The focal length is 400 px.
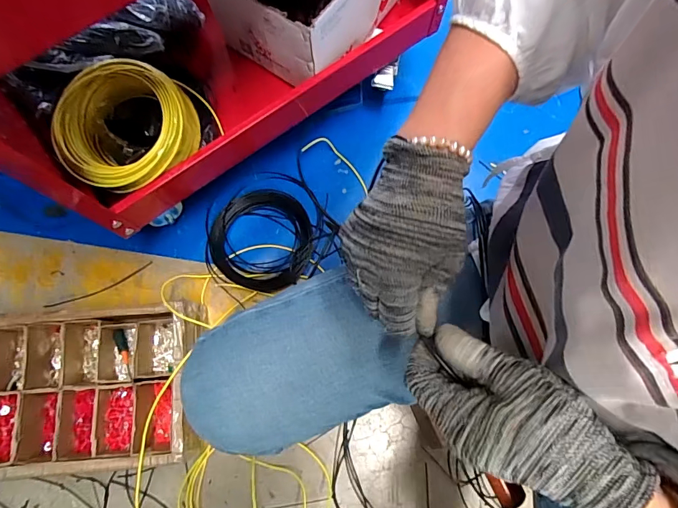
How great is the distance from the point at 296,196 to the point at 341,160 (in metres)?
0.13

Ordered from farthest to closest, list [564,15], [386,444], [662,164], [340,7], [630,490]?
[386,444] → [340,7] → [564,15] → [630,490] → [662,164]

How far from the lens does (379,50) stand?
2.468 feet

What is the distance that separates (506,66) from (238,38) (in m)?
0.60

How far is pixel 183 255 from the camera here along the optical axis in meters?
0.80

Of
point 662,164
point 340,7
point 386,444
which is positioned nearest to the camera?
point 662,164

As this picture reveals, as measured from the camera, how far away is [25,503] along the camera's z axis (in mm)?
684

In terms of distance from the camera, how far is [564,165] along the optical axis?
0.837 feet

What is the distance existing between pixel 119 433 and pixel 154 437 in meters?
0.05

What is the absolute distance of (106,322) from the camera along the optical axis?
66.0cm

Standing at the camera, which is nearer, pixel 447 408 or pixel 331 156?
pixel 447 408

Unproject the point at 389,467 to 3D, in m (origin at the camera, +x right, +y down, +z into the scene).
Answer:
(0.091, 0.384, 0.719)

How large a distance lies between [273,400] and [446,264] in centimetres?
16.5

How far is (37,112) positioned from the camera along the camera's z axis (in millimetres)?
602

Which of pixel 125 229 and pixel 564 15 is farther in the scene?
pixel 125 229

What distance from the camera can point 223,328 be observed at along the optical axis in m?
0.33

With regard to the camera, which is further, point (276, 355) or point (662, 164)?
point (276, 355)

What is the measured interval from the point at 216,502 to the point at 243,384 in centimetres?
51.6

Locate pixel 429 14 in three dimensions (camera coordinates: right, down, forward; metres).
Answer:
(0.166, -0.442, 0.735)

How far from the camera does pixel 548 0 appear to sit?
23.8 centimetres

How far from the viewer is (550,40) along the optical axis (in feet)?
0.83

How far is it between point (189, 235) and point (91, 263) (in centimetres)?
19.0

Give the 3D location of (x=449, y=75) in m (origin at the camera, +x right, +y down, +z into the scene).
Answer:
(0.073, -0.117, 0.262)
